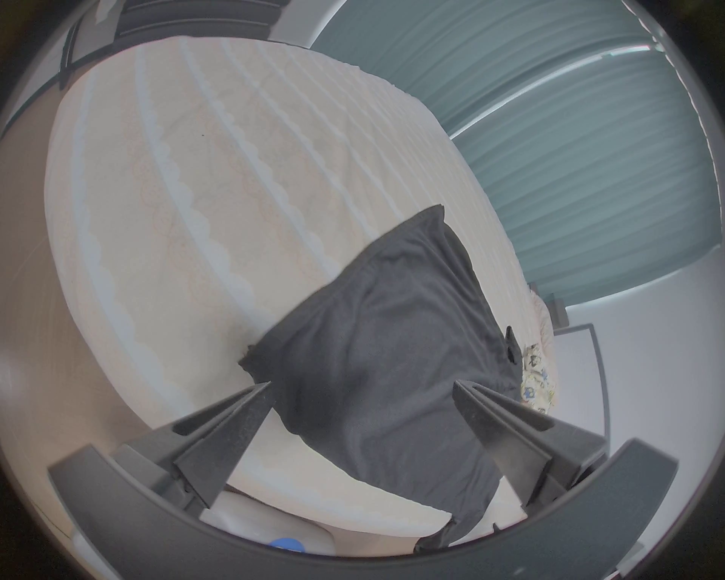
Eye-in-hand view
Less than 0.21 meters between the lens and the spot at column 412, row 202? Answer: No.
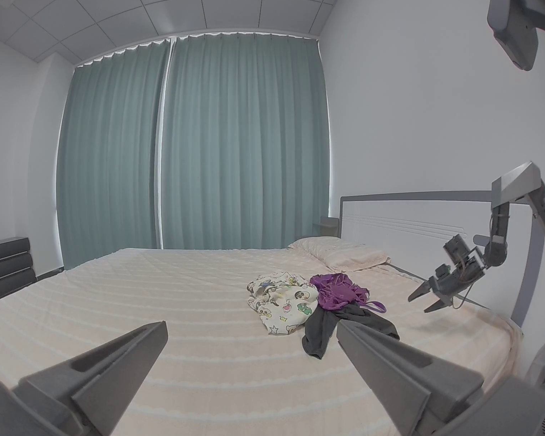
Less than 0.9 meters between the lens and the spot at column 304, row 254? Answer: No.
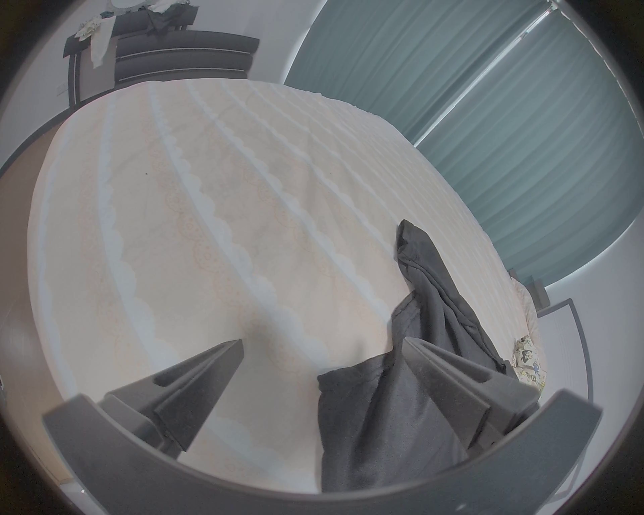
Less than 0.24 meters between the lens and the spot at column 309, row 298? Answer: Yes.
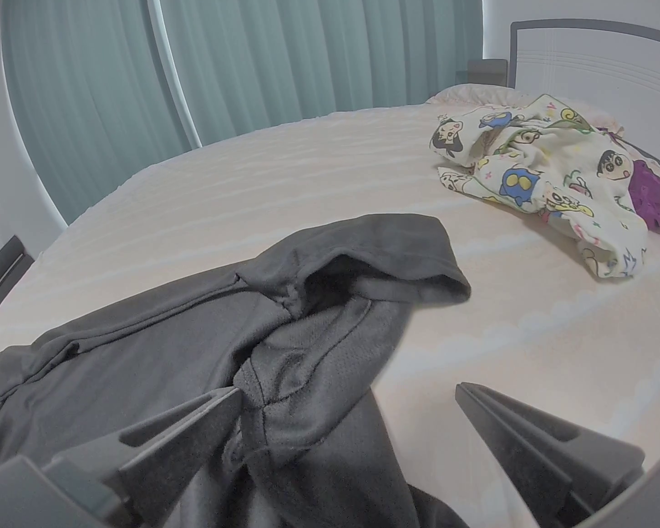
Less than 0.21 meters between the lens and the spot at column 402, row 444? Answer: Yes.
